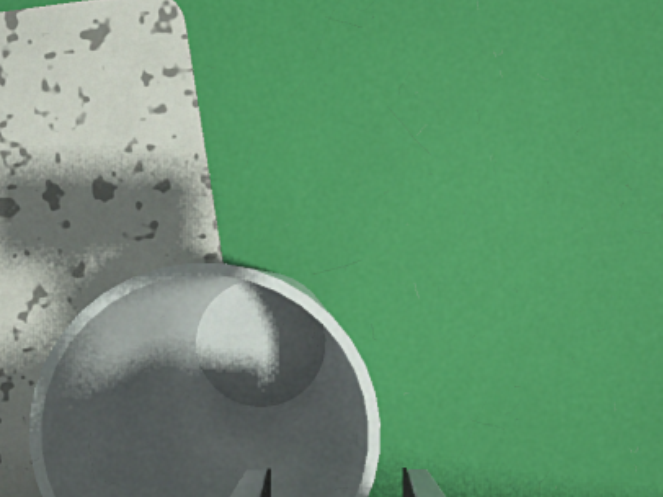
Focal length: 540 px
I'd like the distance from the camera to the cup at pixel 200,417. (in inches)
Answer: Approximately 8.4 inches.
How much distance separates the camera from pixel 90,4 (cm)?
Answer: Its depth is about 23.1 centimeters.
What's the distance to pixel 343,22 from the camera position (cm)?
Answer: Around 23.2 centimeters.
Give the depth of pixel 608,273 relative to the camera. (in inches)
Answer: Estimated at 9.4 inches.
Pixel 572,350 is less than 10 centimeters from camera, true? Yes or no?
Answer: No.
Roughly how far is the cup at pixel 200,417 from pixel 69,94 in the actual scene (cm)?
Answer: ~14.7 centimeters
